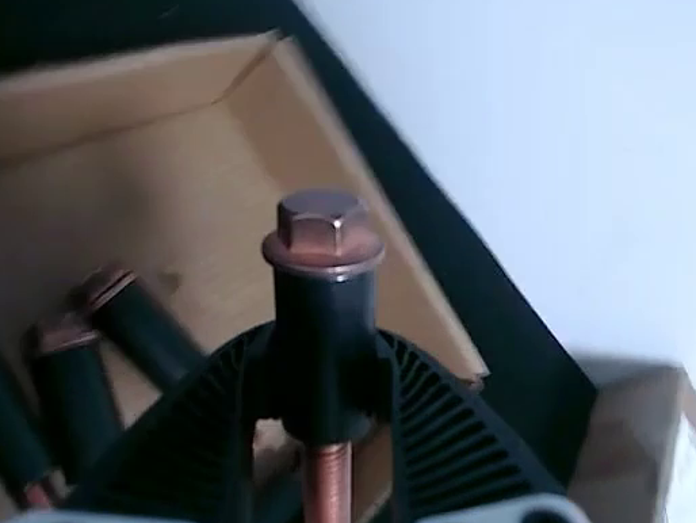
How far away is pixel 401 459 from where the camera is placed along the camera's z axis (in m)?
0.09

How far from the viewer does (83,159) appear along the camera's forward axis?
236 millimetres

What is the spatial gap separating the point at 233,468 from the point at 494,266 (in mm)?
322

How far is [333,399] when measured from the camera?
4.78 inches

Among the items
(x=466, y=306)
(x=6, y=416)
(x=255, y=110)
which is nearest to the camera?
(x=6, y=416)

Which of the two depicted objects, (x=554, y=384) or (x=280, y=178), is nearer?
(x=280, y=178)

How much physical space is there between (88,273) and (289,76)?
126 millimetres

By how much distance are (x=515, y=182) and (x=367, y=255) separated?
264mm

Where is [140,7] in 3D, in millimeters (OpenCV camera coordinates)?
(-99, -121, 288)

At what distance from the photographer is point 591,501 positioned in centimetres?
31.6

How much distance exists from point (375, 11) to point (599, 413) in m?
0.27

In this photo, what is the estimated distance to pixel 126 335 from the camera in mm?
210

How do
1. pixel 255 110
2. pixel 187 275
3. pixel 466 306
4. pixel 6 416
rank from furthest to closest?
pixel 466 306, pixel 255 110, pixel 187 275, pixel 6 416

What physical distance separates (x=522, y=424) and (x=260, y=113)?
21.5 centimetres

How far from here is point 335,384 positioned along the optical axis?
120 millimetres

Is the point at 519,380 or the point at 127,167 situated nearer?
the point at 127,167

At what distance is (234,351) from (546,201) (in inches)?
10.78

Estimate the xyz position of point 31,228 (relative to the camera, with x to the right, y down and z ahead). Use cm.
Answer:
(-11.0, -1.2, 21.5)

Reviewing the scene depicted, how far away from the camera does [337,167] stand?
282mm

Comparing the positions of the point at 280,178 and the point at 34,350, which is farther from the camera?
the point at 280,178

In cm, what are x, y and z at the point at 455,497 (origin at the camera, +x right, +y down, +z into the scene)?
(1.5, 3.2, 8.6)

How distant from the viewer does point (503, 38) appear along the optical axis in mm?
318

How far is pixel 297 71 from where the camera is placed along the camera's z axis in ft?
0.93
